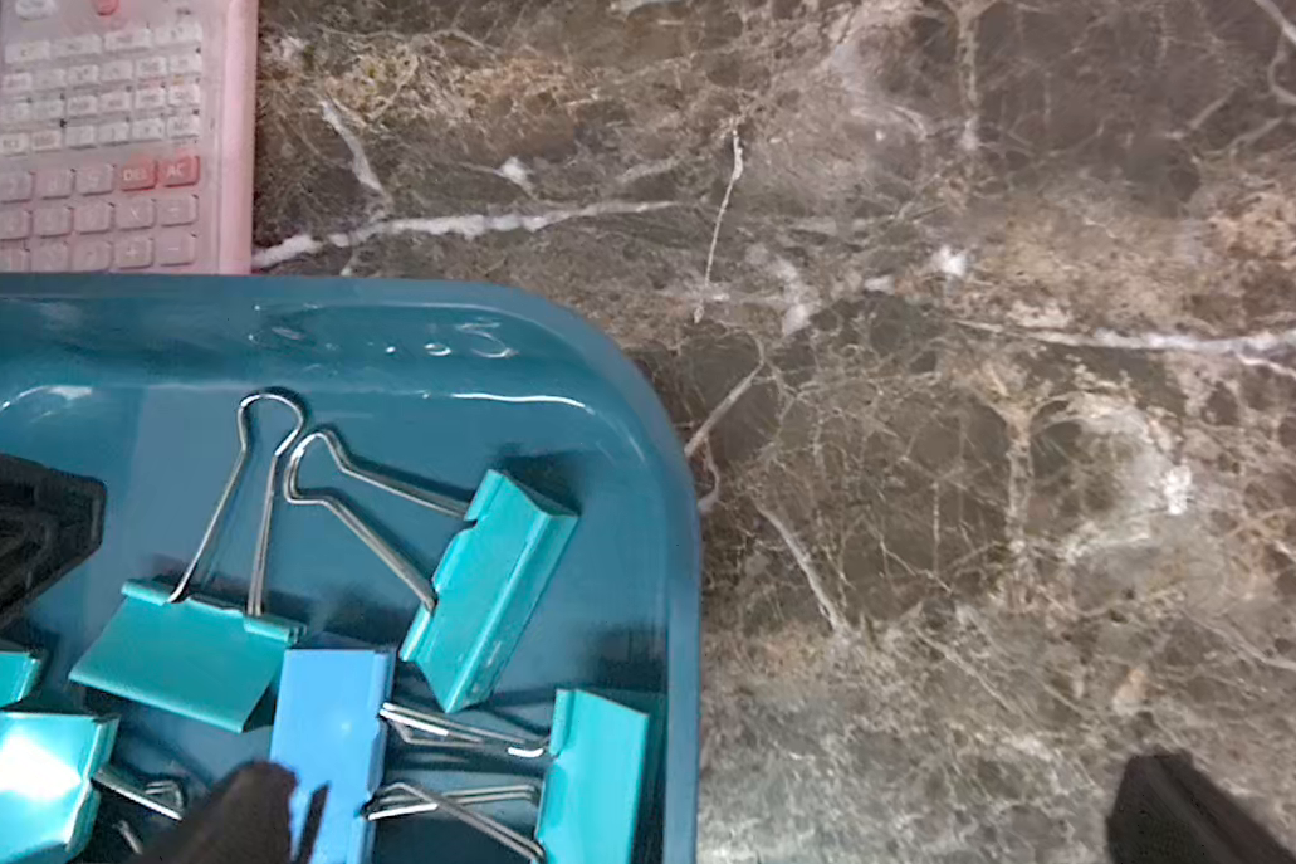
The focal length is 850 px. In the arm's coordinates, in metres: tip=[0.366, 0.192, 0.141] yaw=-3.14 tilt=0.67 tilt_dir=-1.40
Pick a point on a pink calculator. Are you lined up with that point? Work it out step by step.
Pink calculator: at (116, 67)
Going straight down, the gripper lands at: (764, 639)
Offset right in the picture ≈ -0.186 m
Offset up in the picture ≈ 0.146 m
Picture right, in the arm's axes = (cos(yaw), sin(yaw)) = (cos(-3.14), sin(-3.14)) = (-1.000, -0.002)
Picture up, in the arm's axes = (-sin(yaw), cos(yaw)) = (0.002, -1.000)
Move = offset right × picture right + offset up × picture up = -0.186 × (-1.000, -0.002) + 0.146 × (0.002, -1.000) = (0.186, -0.146) m
New position = tip + move = (0.366, 0.192) + (0.186, -0.146) = (0.552, 0.046) m
Length of the move = √(0.186² + (-0.146)²) = 0.236 m
Lined up (within 0.02 m)? 0.236 ≥ 0.02, so no
